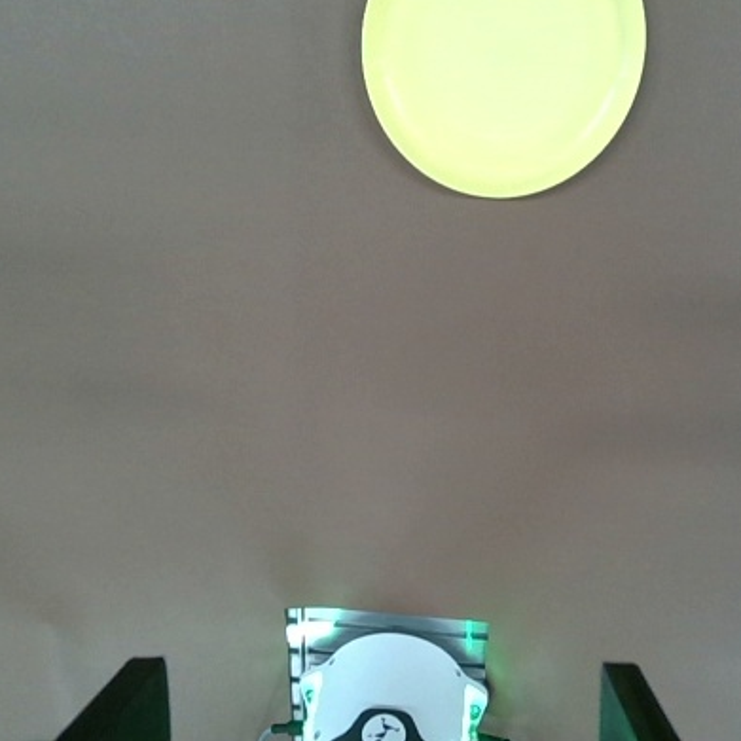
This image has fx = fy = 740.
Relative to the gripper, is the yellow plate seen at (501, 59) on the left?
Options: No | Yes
No
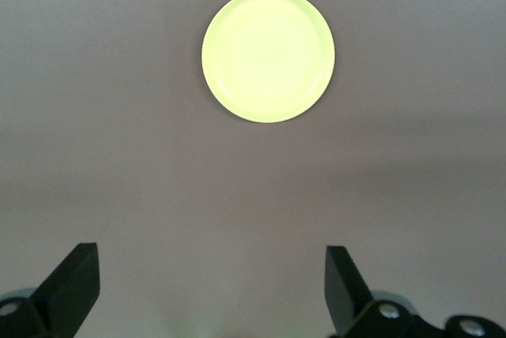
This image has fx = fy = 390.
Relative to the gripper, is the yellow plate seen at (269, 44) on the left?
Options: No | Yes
No
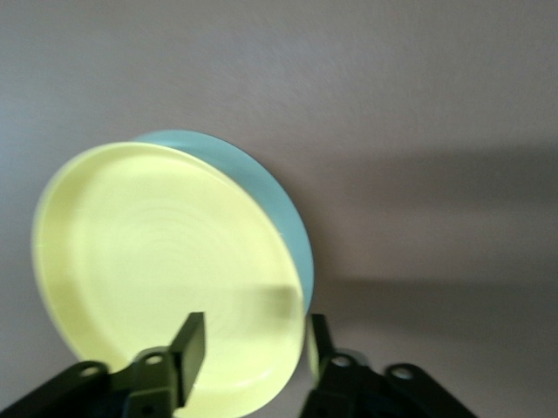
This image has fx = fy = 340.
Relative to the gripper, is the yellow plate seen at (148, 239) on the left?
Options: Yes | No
Yes
